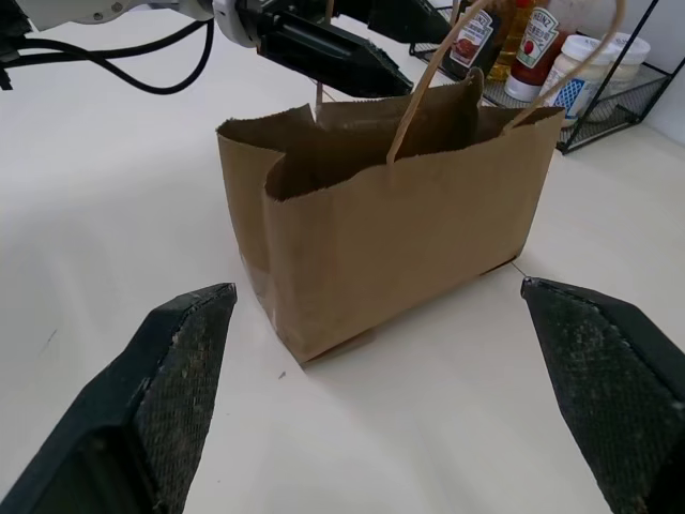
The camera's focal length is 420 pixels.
[request] The surface at x=299, y=42 vs the surface at x=595, y=425: is the first one nearer the camera?
[reply] no
[request] Looking at this photo, is the surface at x=521, y=237 farther from the camera than the surface at x=595, y=428?
[reply] yes
[request] Let me check the distance from the surface at x=595, y=428 to the surface at x=275, y=17. A rough figure will do.
[reply] 0.24 meters or so.
[request] what depth is the surface at x=393, y=440 at
A rough figure will do.
[reply] It's roughly 0.26 meters from the lens.
[request] checking depth order, the surface at x=275, y=17 or the surface at x=414, y=301 nearer the camera?
[reply] It's the surface at x=275, y=17.
[request] What's the 3D distance the surface at x=595, y=425 to the surface at x=414, y=301? A rough figure will do.
[reply] Close to 0.24 meters.
